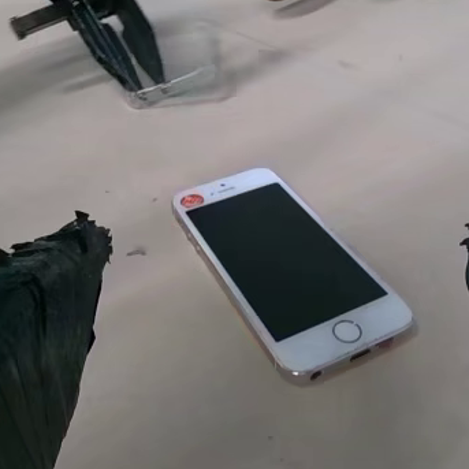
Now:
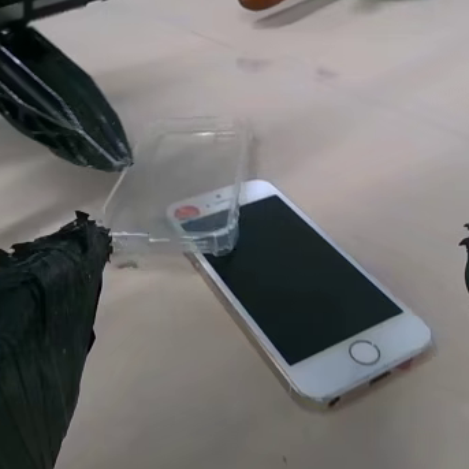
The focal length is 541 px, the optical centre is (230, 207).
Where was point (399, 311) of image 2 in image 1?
[384, 293]
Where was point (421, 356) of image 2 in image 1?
[402, 335]
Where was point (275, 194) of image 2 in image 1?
[276, 182]
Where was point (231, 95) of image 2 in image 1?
[246, 86]
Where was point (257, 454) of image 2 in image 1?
[240, 426]
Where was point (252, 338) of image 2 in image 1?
[244, 320]
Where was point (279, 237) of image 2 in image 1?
[278, 225]
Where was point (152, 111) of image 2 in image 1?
[168, 102]
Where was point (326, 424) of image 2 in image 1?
[307, 401]
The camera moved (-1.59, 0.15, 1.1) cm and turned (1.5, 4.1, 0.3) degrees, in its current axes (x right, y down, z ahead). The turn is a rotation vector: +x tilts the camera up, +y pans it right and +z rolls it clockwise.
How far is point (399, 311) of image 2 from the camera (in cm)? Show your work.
Same point in image 1: (384, 293)
Lens distortion: small
Without the rotation = (384, 293) rotated by (-1.5, -4.1, -0.3) degrees = (344, 305)
Disparity in x = 344 - 399 = -55 px
Pixels from centre = 344 - 230 = 114 px
Depth = (focal length · move right - pixels from centre · move ahead) / disparity = (541 · (-1.59) - 114 · 1.1) / (-55) = (-860.19 - 125.4) / (-55) = -985.59 / (-55) = 17.9 cm
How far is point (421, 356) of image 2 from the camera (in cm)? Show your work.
Same point in image 1: (402, 335)
Lens distortion: small
Without the rotation = (402, 335) rotated by (-1.5, -4.1, -0.3) degrees = (362, 347)
Disparity in x = 362 - 421 = -59 px
Pixels from centre = 362 - 230 = 132 px
Depth = (focal length · move right - pixels from centre · move ahead) / disparity = (541 · (-1.59) - 132 · 1.1) / (-59) = (-860.19 - 145.2) / (-59) = -1005.39 / (-59) = 17.0 cm
